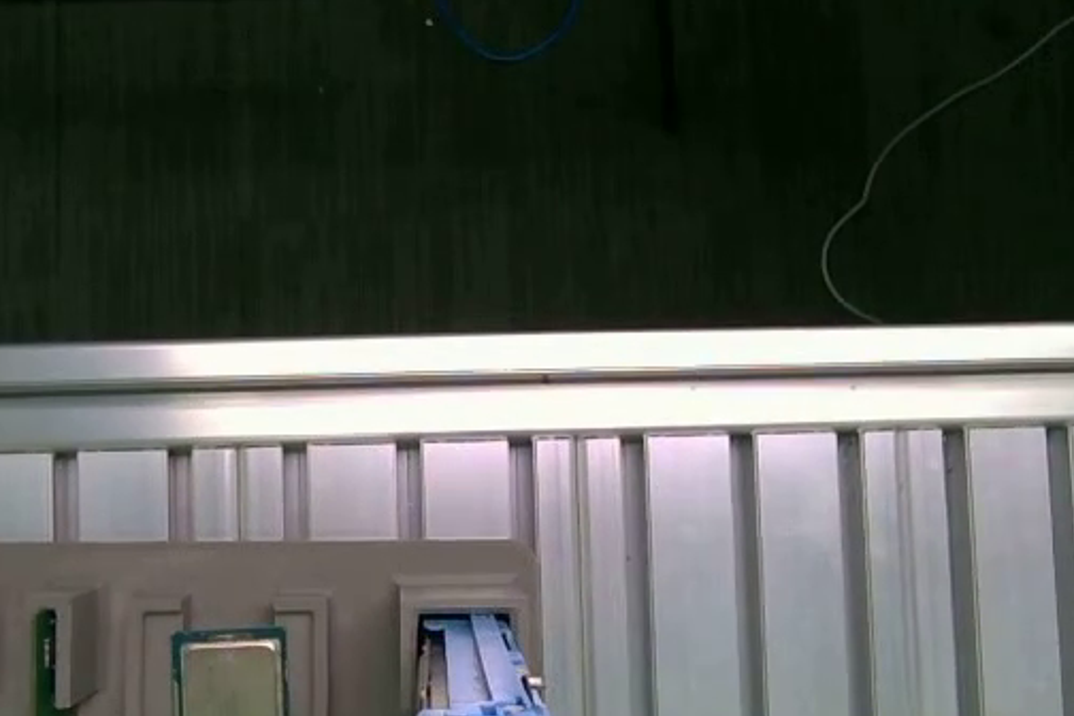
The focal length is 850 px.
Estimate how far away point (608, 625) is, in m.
0.295
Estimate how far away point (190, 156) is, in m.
1.118
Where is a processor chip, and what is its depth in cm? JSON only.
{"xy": [229, 670], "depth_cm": 26.8}
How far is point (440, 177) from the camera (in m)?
1.132
